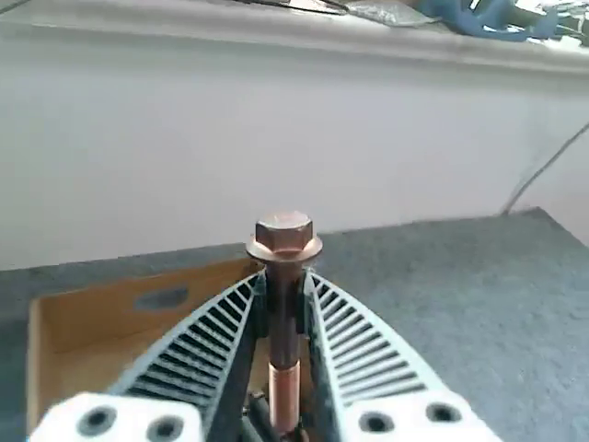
What's the depth to the pale wall at (x=277, y=121) (centimeters)?
Approx. 43.7 centimetres.
Estimate the camera's range to the copper bolt at (x=283, y=305). I need it in centimeters.
Approx. 11.9 centimetres.
Let me know how far beyond the spot at pixel (x=340, y=393) the spot at pixel (x=391, y=86) sits along the viewing direction. I need it in centimeters.
Approx. 38.6 centimetres.
Which of the spot at pixel (x=584, y=410) or the spot at pixel (x=549, y=205) is the shorter distance from the camera?
The spot at pixel (x=584, y=410).
So how far away from us is the spot at pixel (x=538, y=397) in this picture (centimeters)?
Approx. 38.0 centimetres.
